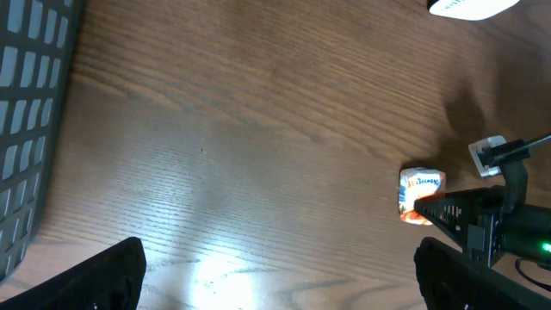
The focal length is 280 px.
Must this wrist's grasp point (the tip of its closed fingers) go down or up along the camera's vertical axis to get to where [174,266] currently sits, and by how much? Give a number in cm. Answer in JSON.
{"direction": "down", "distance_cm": 10.6}

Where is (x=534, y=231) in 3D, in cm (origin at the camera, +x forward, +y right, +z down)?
(26.7, 24.7, 7.3)

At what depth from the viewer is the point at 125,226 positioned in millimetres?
331

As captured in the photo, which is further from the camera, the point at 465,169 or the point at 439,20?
the point at 465,169

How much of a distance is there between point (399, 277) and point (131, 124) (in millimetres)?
429

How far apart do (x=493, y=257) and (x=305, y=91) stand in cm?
27.2

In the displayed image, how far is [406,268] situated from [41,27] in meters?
0.505

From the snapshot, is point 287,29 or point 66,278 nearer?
point 66,278

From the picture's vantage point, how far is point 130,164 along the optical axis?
12.60 inches

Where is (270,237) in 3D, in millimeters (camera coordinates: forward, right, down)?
(370, -10, 108)

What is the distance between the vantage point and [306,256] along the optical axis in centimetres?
38.5

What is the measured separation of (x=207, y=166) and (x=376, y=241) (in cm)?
26.1

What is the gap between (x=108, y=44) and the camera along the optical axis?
294 mm

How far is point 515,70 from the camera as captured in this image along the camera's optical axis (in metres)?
0.398

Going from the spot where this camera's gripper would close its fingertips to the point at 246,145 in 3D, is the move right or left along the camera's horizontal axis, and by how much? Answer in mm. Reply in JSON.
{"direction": "left", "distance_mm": 37}

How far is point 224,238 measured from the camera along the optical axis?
0.358 m

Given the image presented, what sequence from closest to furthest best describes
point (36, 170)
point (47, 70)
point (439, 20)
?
point (47, 70), point (36, 170), point (439, 20)

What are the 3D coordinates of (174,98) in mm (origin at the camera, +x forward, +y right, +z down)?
(316, -118, -65)

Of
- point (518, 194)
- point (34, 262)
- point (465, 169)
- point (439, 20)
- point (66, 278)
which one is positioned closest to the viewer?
point (66, 278)

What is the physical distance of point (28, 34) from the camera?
192 millimetres

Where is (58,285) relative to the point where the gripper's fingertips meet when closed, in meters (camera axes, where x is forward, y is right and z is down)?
(-0.029, -0.051, -0.003)

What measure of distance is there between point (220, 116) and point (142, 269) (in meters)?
0.248

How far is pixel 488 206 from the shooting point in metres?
0.297

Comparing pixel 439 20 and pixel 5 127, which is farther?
pixel 439 20

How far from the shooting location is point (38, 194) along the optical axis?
278 mm

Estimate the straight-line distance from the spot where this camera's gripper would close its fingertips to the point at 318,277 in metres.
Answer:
0.336

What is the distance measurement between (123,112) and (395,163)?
34.8 centimetres
